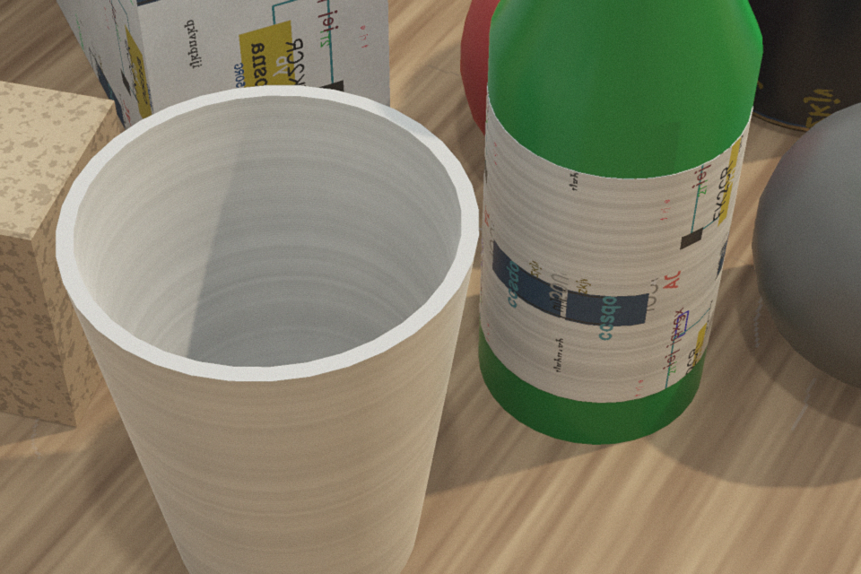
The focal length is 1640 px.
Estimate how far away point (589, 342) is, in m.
0.342
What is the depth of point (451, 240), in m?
0.298
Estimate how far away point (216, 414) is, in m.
0.271
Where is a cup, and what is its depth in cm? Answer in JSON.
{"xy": [273, 282], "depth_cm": 33.9}
